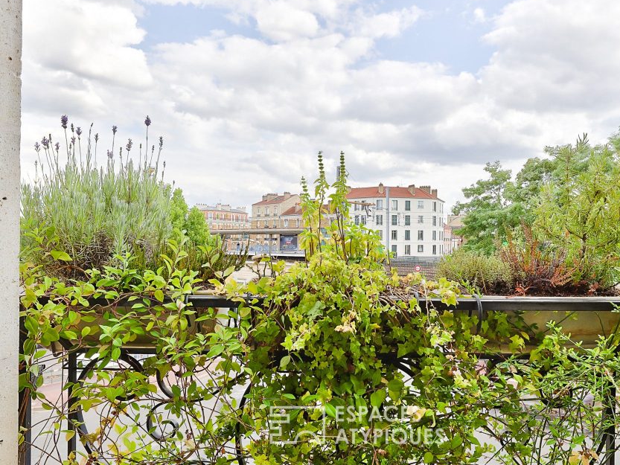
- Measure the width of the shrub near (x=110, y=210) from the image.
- Edge to edge, the shrub near (x=110, y=210) spans 56 centimeters.
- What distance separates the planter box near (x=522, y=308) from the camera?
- The planter box near (x=522, y=308) is at a depth of 87 centimeters.
